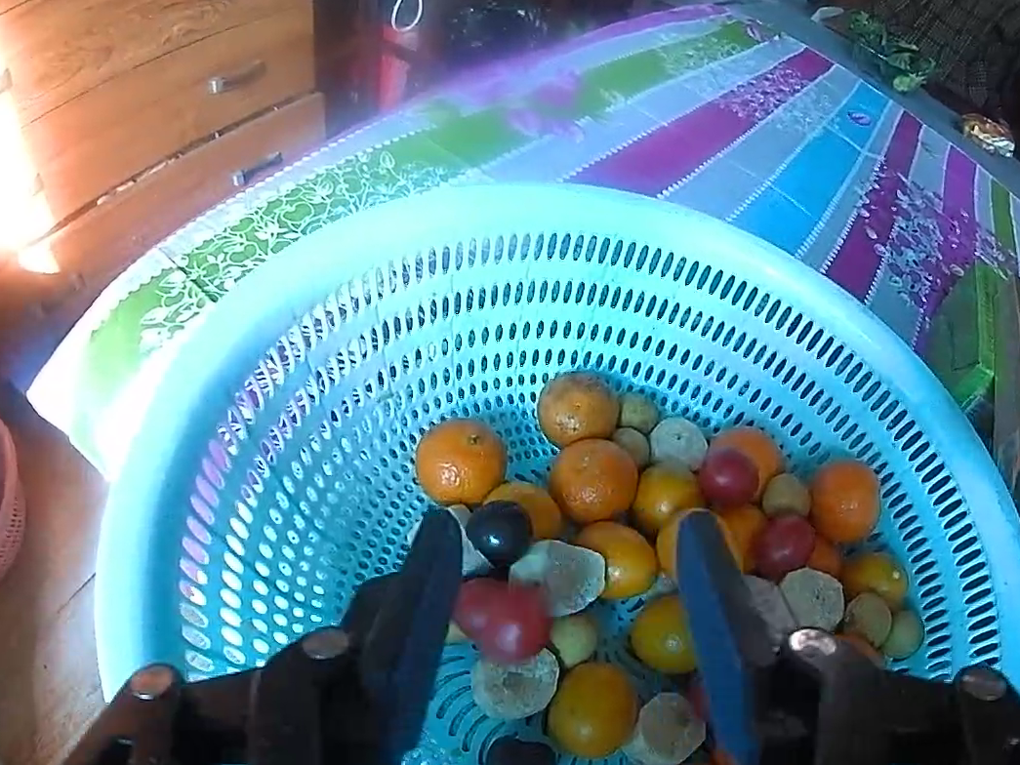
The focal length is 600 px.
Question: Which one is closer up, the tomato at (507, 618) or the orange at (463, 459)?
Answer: tomato

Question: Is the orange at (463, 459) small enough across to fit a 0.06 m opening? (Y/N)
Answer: Y

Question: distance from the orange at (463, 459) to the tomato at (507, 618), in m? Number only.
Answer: 0.074

